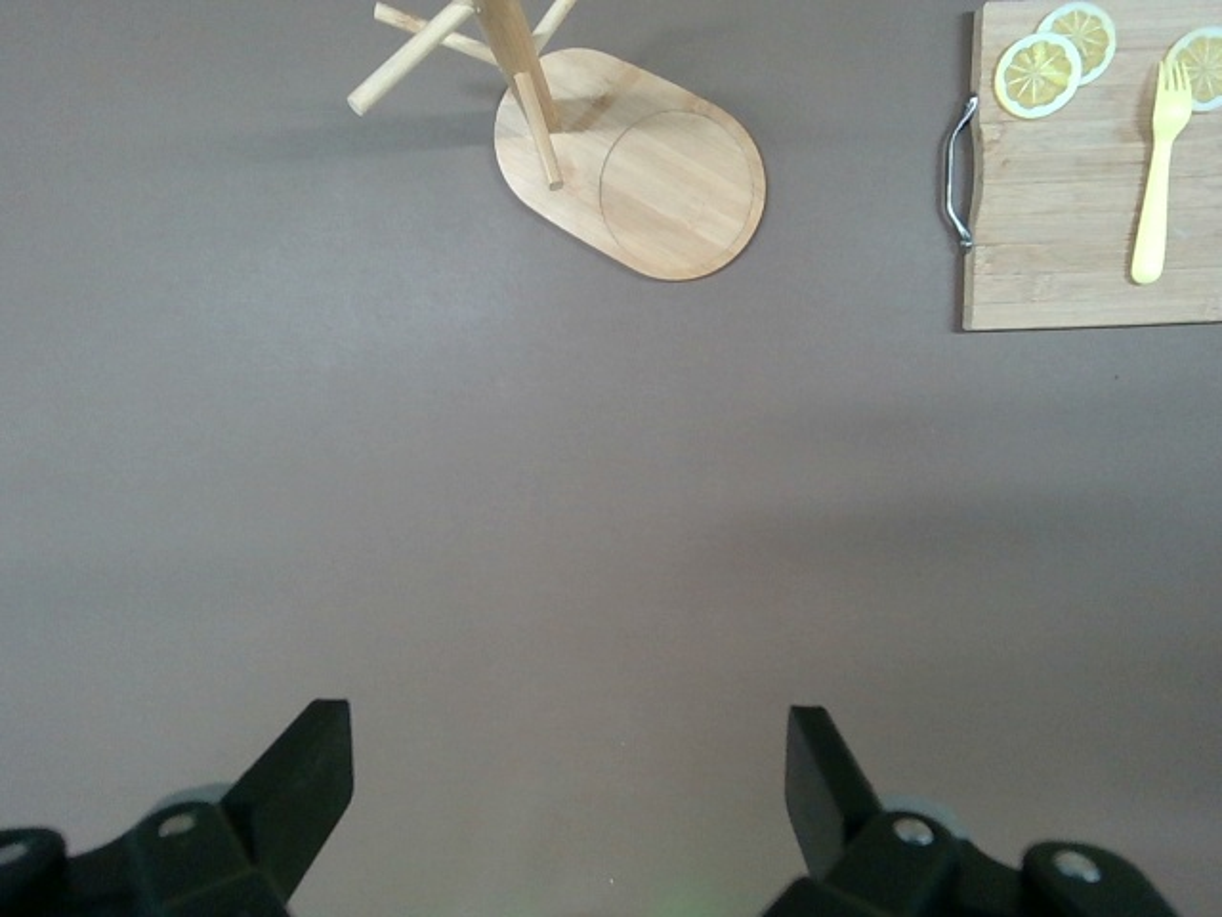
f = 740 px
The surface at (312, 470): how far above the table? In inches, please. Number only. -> 0.0
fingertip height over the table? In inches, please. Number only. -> 18.1
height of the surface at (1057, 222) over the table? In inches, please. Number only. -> 0.7
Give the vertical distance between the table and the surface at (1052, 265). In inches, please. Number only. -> 0.7
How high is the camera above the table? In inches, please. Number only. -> 24.1
